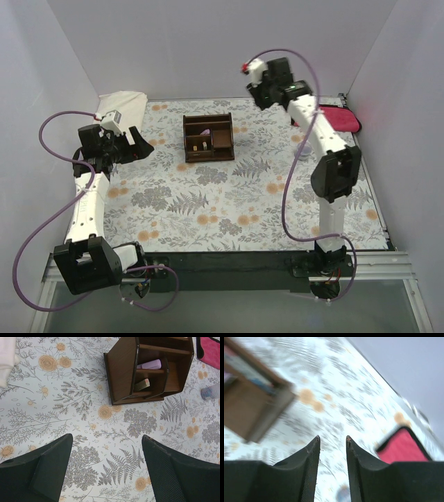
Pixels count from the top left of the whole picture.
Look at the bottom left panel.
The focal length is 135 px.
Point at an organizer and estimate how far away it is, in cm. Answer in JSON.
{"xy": [122, 374], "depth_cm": 31.3}
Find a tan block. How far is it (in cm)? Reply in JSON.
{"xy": [142, 384], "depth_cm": 36.0}
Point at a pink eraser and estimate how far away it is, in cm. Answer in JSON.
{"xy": [149, 364], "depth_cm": 32.7}
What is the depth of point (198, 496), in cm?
6.0
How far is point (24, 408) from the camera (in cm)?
28.6
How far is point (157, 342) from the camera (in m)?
0.319
